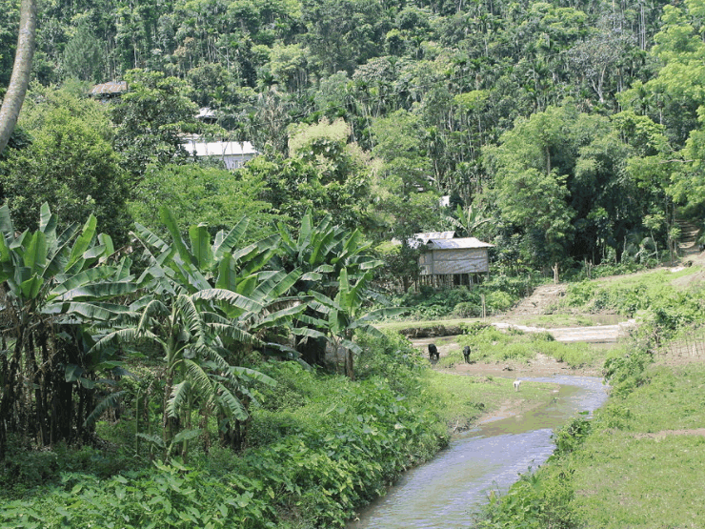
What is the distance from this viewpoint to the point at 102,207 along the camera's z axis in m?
20.1

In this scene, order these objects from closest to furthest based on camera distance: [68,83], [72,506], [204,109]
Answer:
[72,506]
[68,83]
[204,109]

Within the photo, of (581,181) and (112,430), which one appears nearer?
(112,430)

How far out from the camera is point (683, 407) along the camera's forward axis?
13.1m

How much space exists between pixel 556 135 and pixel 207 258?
135ft

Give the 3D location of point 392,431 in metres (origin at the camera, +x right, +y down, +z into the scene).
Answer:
(0.75, 3.15, 13.87)

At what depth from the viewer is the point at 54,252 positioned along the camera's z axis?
381 inches

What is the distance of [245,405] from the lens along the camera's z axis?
11158mm

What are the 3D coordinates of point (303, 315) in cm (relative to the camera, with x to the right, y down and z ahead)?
(-91, 95, 1357)

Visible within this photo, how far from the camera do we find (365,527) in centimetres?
1068

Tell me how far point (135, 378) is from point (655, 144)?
136ft

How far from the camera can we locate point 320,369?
17.1 m

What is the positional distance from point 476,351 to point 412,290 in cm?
1627

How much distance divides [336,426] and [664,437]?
5244mm

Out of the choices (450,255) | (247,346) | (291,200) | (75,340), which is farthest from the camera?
(450,255)

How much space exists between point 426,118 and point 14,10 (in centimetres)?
4264

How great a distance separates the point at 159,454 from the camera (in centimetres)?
970

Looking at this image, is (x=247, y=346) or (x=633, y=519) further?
(x=247, y=346)

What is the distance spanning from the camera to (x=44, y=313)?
9050 mm

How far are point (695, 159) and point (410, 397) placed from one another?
107 feet

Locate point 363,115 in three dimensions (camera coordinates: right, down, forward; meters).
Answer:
(1.01, -13.73, 67.77)

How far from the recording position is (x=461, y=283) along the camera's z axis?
44.9 m

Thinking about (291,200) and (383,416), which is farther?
(291,200)
